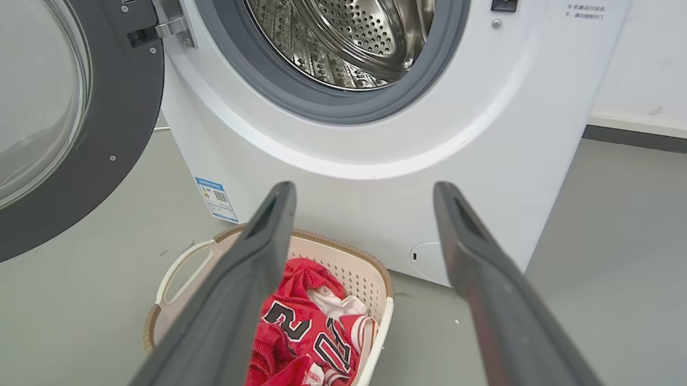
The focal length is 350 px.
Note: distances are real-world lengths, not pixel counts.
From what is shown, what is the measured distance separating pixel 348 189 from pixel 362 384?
25.7cm

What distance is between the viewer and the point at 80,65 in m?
0.39

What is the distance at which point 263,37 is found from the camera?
0.52m

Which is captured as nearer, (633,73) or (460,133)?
(460,133)

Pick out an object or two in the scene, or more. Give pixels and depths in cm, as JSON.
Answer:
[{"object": "door", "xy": [133, 105], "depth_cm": 45.3}]

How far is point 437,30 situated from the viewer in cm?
34.3

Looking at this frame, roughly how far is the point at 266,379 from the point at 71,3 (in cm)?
48.8

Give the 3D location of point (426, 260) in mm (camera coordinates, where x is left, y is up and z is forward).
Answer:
(-134, -108, 569)

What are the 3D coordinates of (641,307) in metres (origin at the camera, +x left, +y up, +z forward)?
(-0.503, -0.195, 0.568)

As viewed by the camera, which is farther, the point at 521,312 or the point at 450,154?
the point at 450,154

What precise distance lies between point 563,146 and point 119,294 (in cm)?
77.2

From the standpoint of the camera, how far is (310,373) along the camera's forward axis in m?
0.44

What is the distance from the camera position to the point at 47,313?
0.67 metres

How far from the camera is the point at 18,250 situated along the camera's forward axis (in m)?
0.44

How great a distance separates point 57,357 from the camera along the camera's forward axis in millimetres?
603

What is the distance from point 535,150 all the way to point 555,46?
114 mm

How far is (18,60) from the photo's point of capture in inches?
13.93

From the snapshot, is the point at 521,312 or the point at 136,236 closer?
the point at 521,312
